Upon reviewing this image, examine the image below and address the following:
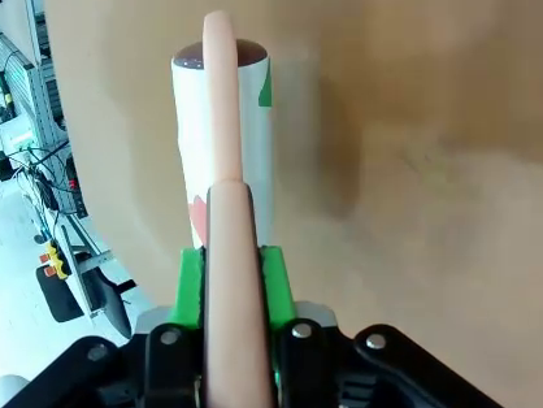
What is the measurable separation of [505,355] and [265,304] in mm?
131

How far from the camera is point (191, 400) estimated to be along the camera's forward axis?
0.305 ft

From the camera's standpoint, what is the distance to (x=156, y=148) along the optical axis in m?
0.410

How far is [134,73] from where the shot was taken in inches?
15.42

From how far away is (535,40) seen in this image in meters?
0.133

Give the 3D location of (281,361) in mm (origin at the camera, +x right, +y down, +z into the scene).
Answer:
(3, 37, 107)

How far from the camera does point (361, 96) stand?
20.5 centimetres

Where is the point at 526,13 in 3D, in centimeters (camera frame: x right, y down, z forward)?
(8.5, -6.1, 13.1)

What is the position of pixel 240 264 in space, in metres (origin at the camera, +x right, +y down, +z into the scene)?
(-0.009, 0.018, 0.137)

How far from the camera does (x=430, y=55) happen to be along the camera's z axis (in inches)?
6.63

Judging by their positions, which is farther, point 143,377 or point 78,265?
point 78,265

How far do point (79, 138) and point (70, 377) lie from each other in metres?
0.581

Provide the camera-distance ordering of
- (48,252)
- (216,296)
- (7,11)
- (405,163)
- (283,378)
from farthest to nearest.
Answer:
(48,252)
(7,11)
(405,163)
(216,296)
(283,378)

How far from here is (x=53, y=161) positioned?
155.8 centimetres

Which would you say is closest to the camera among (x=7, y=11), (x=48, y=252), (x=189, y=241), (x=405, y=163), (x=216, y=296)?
(x=216, y=296)

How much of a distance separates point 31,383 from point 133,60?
0.342 m

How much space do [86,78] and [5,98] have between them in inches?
68.14

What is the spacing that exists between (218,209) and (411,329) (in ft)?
0.449

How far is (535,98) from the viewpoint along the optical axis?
0.141 metres

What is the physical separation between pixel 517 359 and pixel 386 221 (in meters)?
0.091

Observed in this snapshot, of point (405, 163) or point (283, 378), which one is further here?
point (405, 163)

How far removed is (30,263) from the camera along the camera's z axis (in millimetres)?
3303
